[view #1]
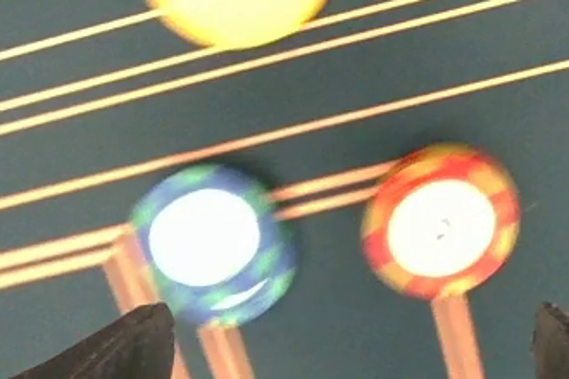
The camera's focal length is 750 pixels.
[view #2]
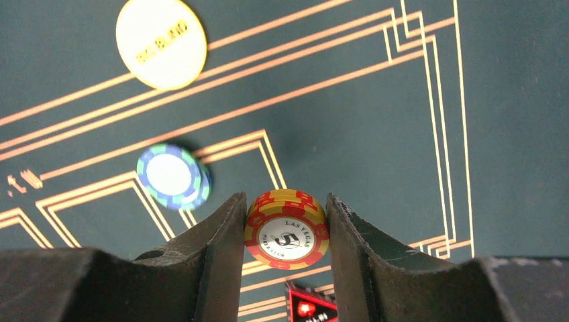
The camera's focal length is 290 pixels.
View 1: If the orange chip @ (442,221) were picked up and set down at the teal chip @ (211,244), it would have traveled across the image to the left.
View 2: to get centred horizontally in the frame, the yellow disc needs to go right.
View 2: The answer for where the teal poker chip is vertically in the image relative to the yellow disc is down.
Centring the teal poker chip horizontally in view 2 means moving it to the right.
